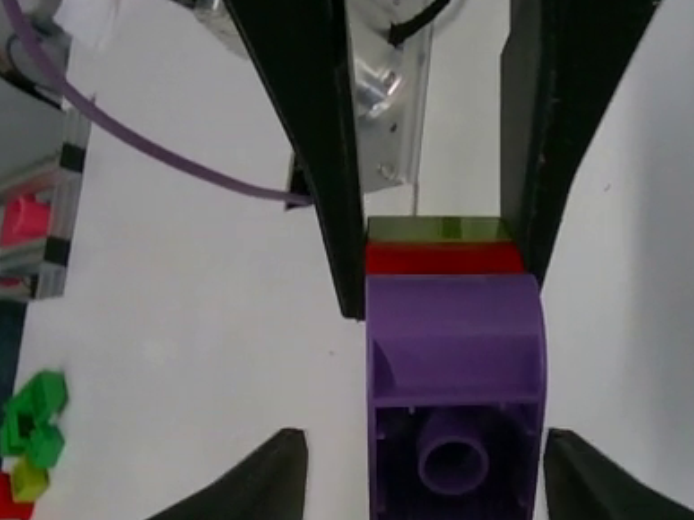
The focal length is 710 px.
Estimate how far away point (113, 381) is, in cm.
66.4
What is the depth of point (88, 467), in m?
0.673
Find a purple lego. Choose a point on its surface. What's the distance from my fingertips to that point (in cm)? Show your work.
Where the fingertips would meet: at (423, 450), depth: about 14.9 cm
Purple lego: at (456, 343), depth: about 12.4 cm
Forward = object depth - fingertip depth = 12.4 - 14.9 = -2.5 cm
Right of the fingertips: about 0.6 cm
Down from the fingertips: about -2.2 cm
Straight-line distance = sqrt(forward^2 + right^2 + down^2) = sqrt((-2.5)^2 + 0.6^2 + (-2.2)^2) = 3.4 cm
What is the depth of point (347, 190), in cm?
13.7
